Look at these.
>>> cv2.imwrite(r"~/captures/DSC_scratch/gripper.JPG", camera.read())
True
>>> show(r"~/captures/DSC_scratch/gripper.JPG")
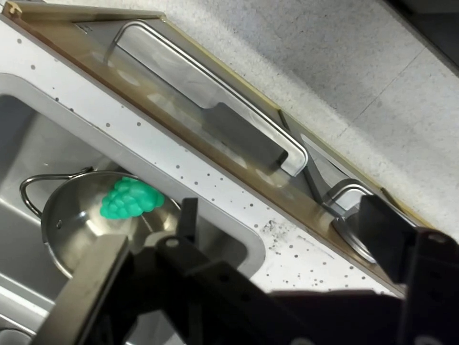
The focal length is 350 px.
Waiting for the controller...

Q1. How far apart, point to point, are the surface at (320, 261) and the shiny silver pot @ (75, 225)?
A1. 21.4 cm

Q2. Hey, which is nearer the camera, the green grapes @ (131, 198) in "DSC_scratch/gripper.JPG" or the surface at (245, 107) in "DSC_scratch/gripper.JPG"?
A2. The green grapes @ (131, 198) in "DSC_scratch/gripper.JPG"

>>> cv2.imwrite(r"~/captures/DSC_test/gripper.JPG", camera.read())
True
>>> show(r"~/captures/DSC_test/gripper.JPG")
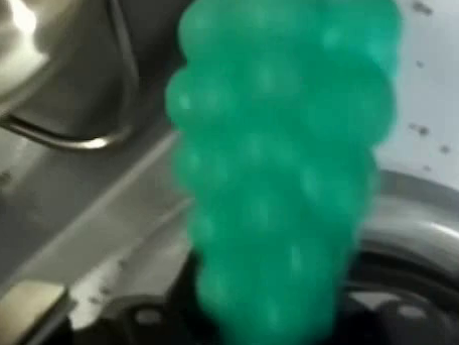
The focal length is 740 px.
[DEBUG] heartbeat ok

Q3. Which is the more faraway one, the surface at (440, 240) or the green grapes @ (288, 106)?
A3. The surface at (440, 240)

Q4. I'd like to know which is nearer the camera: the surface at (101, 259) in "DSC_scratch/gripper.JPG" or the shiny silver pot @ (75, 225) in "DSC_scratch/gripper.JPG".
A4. The surface at (101, 259) in "DSC_scratch/gripper.JPG"

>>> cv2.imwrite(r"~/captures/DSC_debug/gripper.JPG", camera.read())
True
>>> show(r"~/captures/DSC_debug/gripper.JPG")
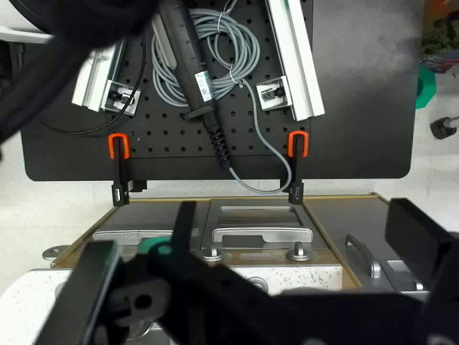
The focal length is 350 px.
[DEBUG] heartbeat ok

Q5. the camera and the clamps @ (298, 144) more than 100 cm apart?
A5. No

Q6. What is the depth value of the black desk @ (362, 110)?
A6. 52.1 cm

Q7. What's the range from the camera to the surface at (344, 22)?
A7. 49.9 cm

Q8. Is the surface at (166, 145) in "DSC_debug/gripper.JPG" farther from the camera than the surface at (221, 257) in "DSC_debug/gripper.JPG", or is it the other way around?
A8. The surface at (221, 257) in "DSC_debug/gripper.JPG"

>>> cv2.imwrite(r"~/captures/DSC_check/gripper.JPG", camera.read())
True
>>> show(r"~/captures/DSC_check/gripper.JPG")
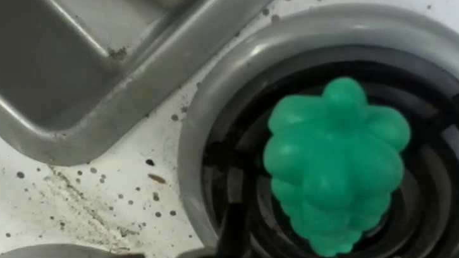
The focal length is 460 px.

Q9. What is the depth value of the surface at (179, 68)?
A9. 17.3 cm

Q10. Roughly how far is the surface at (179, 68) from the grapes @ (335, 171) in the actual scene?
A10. 8.2 cm

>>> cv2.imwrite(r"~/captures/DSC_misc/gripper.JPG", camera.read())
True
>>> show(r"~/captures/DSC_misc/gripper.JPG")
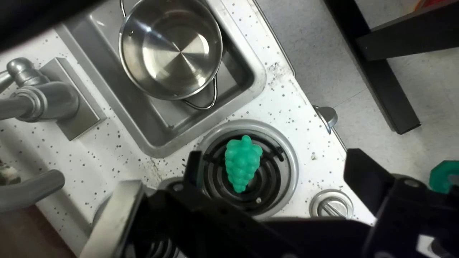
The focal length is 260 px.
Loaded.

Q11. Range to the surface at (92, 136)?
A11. 34.5 cm

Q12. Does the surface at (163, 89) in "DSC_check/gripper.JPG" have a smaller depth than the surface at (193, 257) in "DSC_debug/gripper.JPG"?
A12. No

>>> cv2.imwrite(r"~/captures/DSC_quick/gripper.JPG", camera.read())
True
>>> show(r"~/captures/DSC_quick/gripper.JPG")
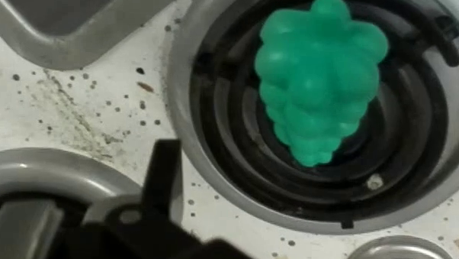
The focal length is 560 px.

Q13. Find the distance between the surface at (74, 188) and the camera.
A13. 26.0 cm

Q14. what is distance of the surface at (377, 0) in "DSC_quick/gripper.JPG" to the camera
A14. 18.7 cm

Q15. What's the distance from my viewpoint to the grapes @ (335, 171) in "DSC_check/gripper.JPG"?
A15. 11.0 cm

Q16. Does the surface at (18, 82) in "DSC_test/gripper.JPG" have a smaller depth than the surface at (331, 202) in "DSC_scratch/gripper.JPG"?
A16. Yes

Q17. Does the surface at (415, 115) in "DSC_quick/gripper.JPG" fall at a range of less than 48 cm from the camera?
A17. Yes

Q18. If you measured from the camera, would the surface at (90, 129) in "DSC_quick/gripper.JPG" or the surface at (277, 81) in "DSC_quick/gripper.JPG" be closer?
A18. The surface at (277, 81) in "DSC_quick/gripper.JPG"

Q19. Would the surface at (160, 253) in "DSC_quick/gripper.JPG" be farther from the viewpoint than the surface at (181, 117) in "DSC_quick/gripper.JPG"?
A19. No

